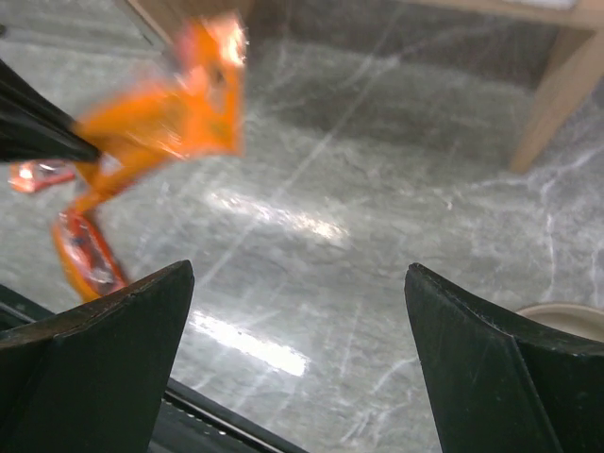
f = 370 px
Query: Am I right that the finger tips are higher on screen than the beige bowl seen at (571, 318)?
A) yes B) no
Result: A
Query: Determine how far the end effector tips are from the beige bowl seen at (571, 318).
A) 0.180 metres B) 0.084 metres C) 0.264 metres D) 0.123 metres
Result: C
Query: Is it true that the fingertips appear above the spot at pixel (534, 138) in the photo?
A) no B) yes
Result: A
